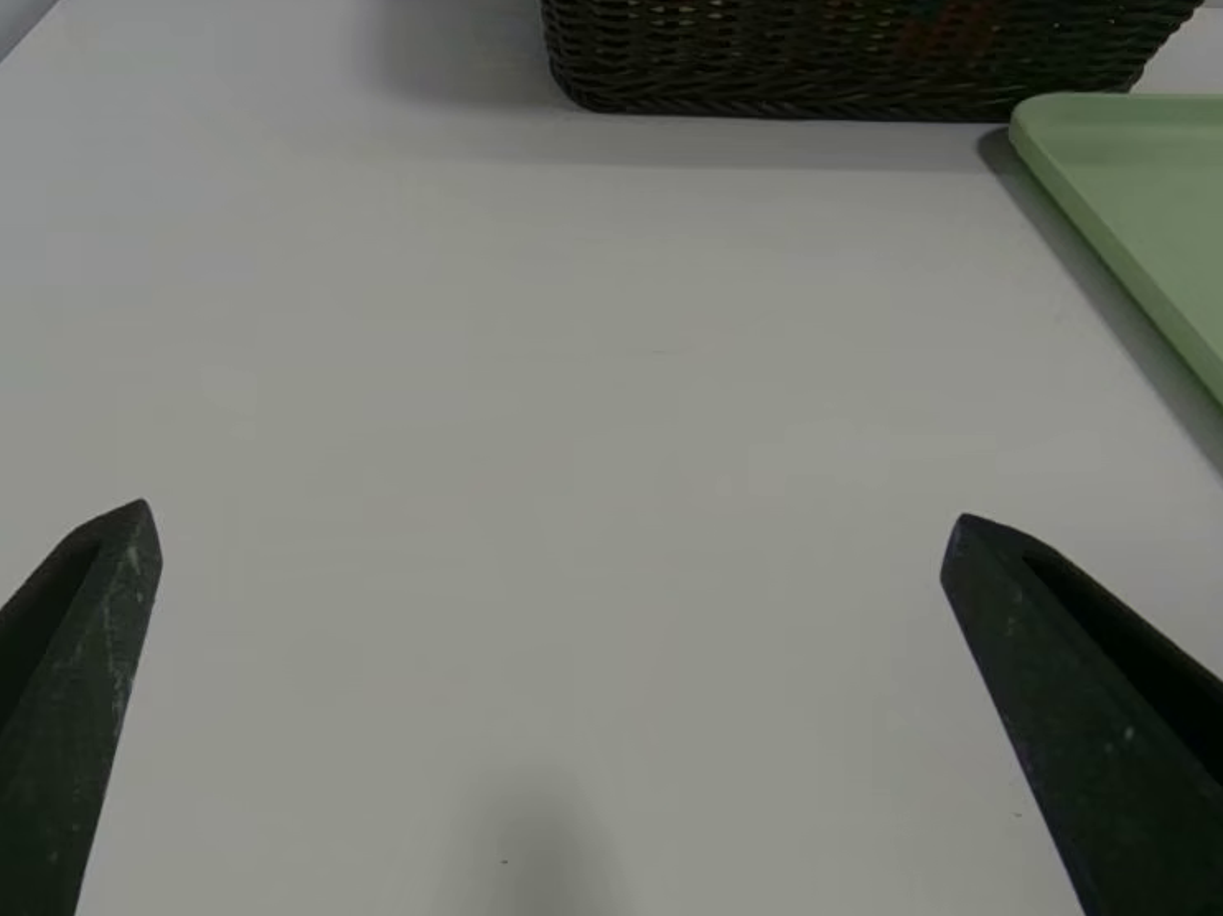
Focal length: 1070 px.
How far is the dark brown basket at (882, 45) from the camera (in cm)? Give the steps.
Physical size ~ 23.7 cm
Edges: (548, 44), (1159, 44)
Apparent size = 1159 - 548 = 611 px
Depth = focal length * physical size / apparent size = 1070 * 23.7 / 611 = 41.5 cm
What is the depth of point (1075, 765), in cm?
9.6
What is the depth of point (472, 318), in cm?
32.8
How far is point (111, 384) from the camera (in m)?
0.302
